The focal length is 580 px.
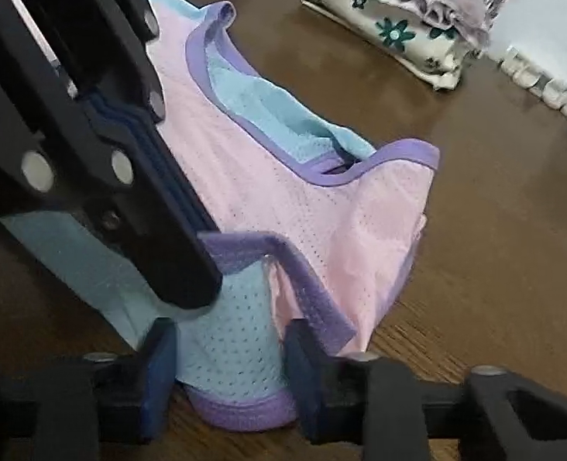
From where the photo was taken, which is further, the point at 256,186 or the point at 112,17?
the point at 256,186

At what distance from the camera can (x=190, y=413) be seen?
16.4cm

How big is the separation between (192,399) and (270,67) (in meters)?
0.261

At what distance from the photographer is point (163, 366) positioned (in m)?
0.114

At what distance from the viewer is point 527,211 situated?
14.43 inches

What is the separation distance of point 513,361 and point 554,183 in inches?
9.30

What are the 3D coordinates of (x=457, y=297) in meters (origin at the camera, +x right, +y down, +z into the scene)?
(0.082, 0.032, 0.264)

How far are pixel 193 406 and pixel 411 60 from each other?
0.389 m

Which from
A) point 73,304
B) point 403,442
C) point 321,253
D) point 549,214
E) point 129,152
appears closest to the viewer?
point 403,442

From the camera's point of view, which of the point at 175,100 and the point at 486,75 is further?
the point at 486,75

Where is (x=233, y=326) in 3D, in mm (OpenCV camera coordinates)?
(-14, 27, 163)

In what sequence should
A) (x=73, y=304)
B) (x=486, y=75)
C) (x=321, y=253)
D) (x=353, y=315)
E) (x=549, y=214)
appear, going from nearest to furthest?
(x=73, y=304), (x=353, y=315), (x=321, y=253), (x=549, y=214), (x=486, y=75)

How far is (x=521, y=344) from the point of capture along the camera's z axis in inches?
10.14

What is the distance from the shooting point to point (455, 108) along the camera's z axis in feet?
1.499

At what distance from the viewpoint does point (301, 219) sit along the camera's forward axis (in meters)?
0.255

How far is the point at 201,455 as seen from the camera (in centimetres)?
15.8

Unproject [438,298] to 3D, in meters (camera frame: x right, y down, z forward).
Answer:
(0.071, 0.031, 0.258)

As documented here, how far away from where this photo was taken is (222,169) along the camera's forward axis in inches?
10.16

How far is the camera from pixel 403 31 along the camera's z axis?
464 mm

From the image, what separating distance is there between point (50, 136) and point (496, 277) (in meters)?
0.247

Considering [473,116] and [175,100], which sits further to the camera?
[473,116]

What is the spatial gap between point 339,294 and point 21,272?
0.117 metres

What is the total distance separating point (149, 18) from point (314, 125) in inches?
6.32
